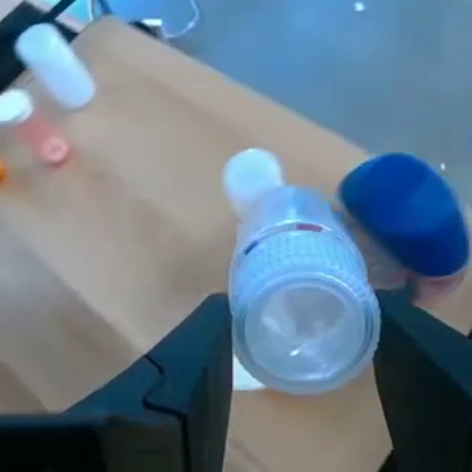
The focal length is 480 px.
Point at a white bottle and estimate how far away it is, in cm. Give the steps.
Pixel: (48, 57)
Edge pixels: (40, 80), (73, 52)
Span in the image = √((73 − 40)² + (80 − 52)²) = 43 px
Real span ≈ 3.3 cm
Distance from the camera = focal length × real span / span in the image = 480 × 3.3 / 43 = 36.8 cm
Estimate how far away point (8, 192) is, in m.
0.368
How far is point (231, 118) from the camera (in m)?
0.364
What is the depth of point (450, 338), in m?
0.081
